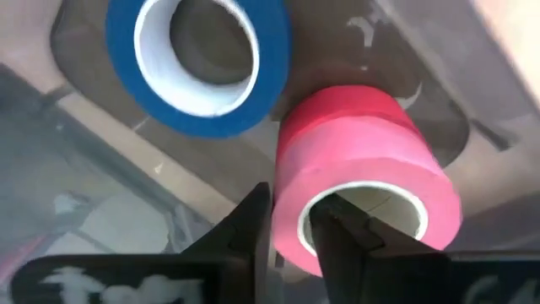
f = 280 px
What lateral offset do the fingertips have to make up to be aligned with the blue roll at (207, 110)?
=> Left by 3 centimetres
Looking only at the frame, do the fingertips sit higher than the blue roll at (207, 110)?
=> No
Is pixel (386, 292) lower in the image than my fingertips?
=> Yes
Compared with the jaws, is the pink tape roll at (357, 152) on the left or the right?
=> Right
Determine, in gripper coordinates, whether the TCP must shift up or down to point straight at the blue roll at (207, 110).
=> Up
